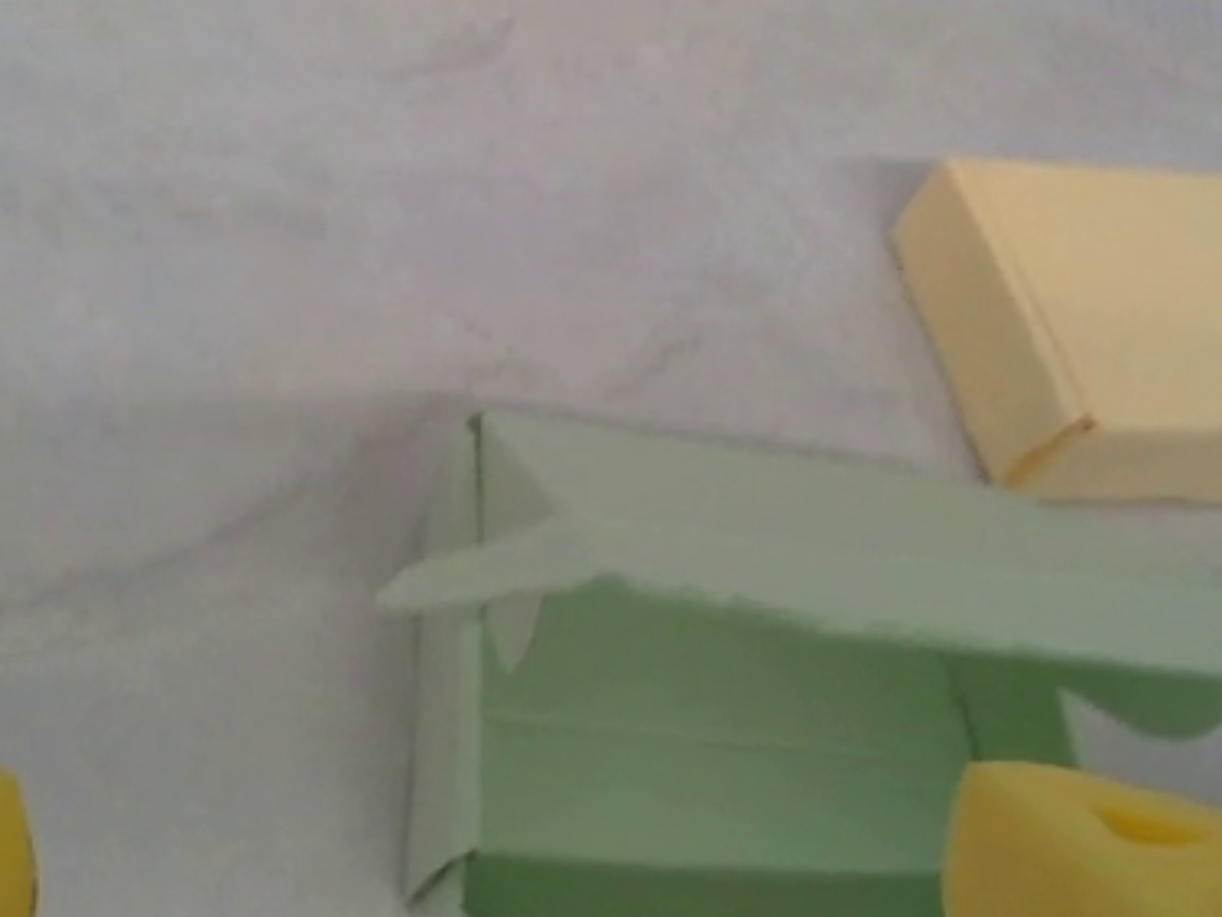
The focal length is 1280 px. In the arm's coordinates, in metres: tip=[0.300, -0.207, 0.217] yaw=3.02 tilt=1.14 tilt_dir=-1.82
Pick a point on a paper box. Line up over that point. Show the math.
Paper box: at (1152, 333)
Going straight down, the gripper lands: below the picture
Error right in the picture ~ 0.247 m
Error up in the picture ~ 0.206 m
Picture right, in the arm's axes = (cos(yaw), sin(yaw)) = (cos(3.02), sin(3.02)) = (-0.993, 0.121)
Picture up, in the arm's axes = (-sin(yaw), cos(yaw)) = (-0.121, -0.993)
Move = error right * picture right + error up * picture up = 0.247 * (-0.993, 0.121) + 0.206 * (-0.121, -0.993) = (-0.270, -0.175) m
New position = tip + move = (0.300, -0.207) + (-0.270, -0.175) = (0.030, -0.382) m
Length of the move = sqrt((-0.270)**2 + (-0.175)**2) = 0.322 m
Lined up already (within 0.02 m)? 0.322 >= 0.02, so no
